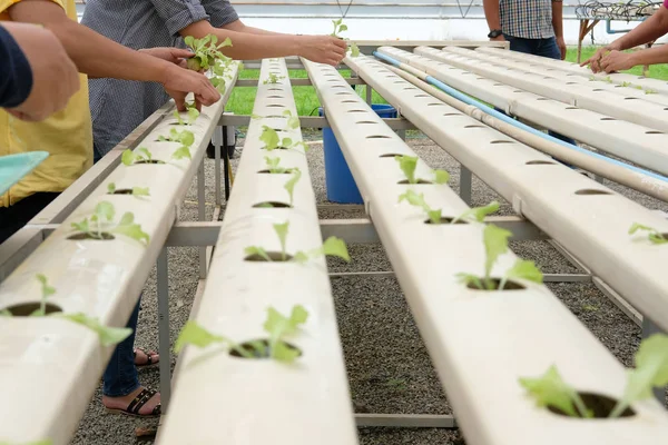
Operator: please estimate depth for the black sandal at (138, 405)
Robot: 12.6 ft
